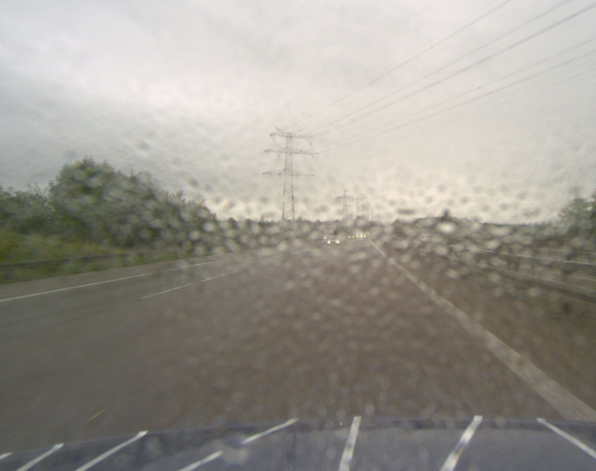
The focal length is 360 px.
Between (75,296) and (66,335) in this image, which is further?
(75,296)

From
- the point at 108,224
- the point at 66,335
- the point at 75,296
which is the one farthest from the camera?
the point at 108,224

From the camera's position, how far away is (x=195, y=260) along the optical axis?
28523 millimetres

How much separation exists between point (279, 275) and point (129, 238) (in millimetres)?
28046

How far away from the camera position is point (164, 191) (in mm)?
40000

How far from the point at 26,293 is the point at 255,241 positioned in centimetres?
3980

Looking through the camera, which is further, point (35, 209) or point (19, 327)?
point (35, 209)

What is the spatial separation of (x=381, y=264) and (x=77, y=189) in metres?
30.8

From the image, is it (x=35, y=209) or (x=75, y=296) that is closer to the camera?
(x=75, y=296)

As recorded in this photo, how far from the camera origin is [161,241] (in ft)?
125

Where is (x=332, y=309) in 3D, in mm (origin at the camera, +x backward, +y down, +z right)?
(-8040, 1677, 868)

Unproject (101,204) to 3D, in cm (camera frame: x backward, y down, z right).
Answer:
(-3332, -261, -1586)

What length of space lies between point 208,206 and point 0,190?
2078cm

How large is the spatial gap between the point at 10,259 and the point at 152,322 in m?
17.5

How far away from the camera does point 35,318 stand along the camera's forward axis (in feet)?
30.1

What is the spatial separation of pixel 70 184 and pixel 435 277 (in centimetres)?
3700

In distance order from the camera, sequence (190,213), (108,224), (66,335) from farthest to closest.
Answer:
(190,213), (108,224), (66,335)

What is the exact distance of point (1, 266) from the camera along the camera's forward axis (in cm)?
2011

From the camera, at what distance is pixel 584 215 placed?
4117 centimetres

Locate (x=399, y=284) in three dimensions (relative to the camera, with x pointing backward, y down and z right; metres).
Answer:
(-11.26, 1.61, 3.42)

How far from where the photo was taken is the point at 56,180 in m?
39.4

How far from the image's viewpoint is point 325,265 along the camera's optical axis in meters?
19.2

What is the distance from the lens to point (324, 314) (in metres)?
7.60
